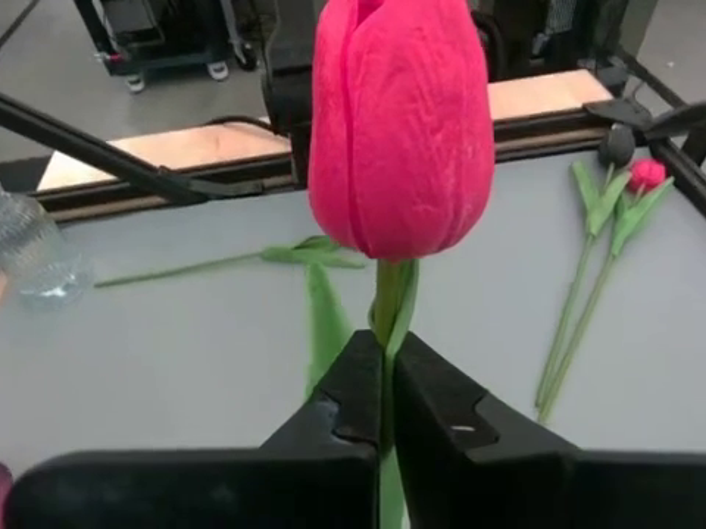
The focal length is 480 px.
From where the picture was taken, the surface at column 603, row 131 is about 55.0 cm away.
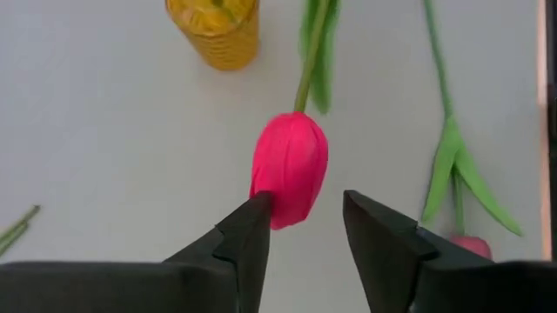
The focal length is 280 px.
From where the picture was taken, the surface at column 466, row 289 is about 4.6 cm away.
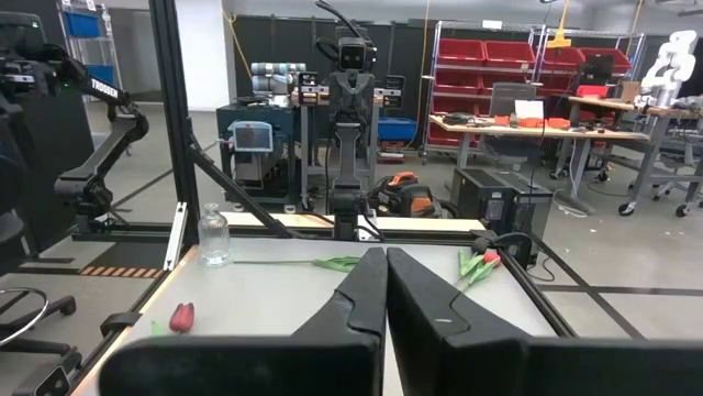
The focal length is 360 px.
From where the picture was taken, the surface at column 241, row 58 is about 467.6 cm away.
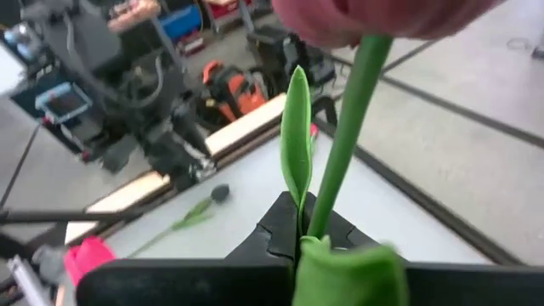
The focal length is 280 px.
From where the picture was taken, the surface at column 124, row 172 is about 236.2 cm away.
